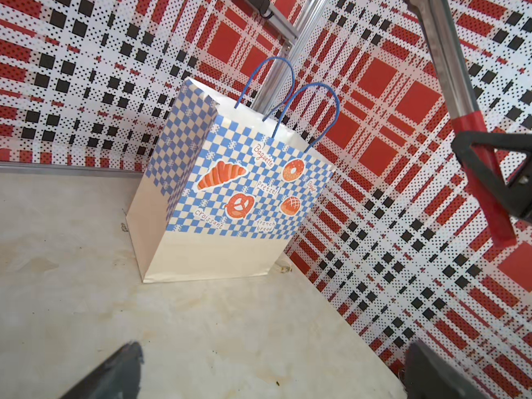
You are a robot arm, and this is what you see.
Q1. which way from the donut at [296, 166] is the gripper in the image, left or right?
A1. left

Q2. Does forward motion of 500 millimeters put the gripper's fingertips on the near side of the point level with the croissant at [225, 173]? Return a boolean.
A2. false

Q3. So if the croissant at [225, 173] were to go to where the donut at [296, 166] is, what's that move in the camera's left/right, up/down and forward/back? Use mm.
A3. right by 109 millimeters; up by 17 millimeters; forward by 68 millimeters

